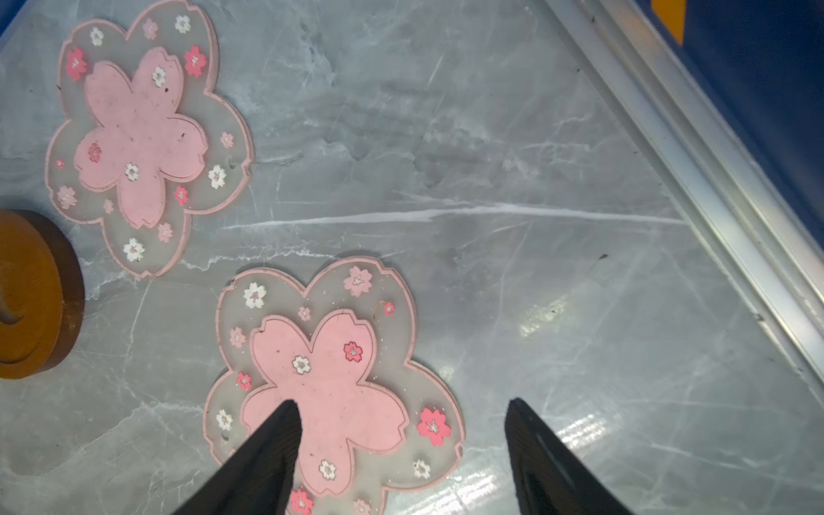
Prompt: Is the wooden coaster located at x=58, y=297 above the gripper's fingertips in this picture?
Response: Yes.

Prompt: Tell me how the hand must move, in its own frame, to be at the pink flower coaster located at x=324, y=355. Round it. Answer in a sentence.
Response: Go 4 centimetres left, 3 centimetres down and 6 centimetres forward.

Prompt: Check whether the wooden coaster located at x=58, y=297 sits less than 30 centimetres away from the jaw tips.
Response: Yes.

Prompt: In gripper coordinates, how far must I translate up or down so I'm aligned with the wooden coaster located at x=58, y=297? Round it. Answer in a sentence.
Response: The TCP, moving up or down in the end effector's frame to center on the wooden coaster located at x=58, y=297, needs to go 2 centimetres down.

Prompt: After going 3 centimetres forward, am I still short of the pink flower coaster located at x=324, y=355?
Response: Yes.

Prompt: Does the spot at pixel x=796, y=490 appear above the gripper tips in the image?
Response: No.

